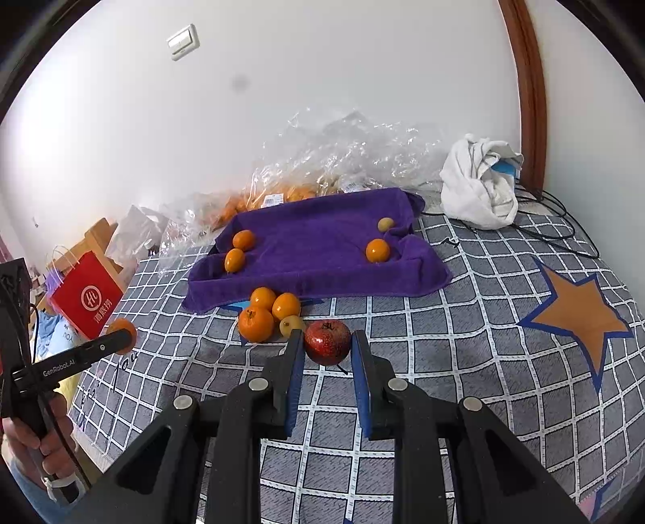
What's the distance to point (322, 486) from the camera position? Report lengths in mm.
142
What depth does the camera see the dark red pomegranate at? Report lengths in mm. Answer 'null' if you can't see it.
108
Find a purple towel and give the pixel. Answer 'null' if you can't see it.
(319, 246)
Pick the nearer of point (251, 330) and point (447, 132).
point (251, 330)
